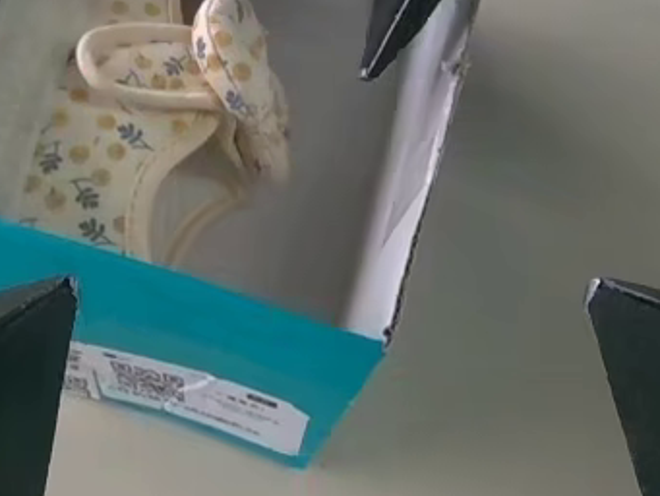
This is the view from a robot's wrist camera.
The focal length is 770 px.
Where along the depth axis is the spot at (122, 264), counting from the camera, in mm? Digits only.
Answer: 149
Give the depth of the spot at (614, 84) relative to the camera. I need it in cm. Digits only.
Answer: 32.1
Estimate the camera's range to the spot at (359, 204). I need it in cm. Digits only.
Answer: 26.1
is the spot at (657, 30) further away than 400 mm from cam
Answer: no
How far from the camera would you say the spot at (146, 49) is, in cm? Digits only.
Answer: 22.1
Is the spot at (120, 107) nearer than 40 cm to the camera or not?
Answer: yes
